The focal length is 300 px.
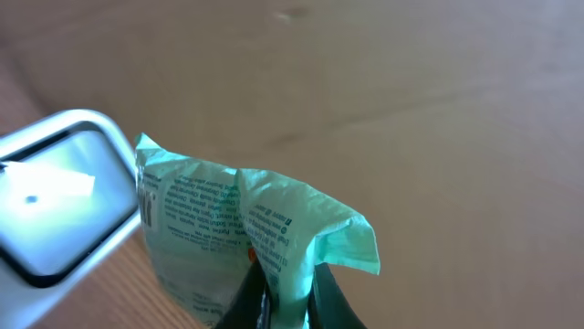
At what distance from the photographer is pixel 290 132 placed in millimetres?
272

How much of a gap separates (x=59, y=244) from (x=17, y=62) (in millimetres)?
179

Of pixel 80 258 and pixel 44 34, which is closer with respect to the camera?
pixel 80 258

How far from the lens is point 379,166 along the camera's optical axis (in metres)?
0.285

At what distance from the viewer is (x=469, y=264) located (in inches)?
13.49

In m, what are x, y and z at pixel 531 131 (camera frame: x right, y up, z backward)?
(0.217, 0.029, -0.262)

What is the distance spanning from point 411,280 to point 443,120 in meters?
0.204

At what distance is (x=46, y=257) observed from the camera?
6.37 inches

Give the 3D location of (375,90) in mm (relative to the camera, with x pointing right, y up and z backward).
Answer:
(73, 62, -250)

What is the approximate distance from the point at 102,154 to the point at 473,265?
1.282 ft

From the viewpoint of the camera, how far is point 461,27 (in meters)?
0.224

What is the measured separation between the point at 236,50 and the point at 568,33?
256mm

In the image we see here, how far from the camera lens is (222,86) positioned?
0.836 feet

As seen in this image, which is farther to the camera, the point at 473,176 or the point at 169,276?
the point at 473,176

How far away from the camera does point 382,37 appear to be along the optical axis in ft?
0.755

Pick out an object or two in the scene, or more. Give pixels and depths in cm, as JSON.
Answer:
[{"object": "light green packet", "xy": [228, 219], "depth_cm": 9.8}, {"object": "white barcode scanner", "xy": [56, 197], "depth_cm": 17.0}]

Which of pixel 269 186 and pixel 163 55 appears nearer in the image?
pixel 269 186

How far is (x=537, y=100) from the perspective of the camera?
0.249 metres
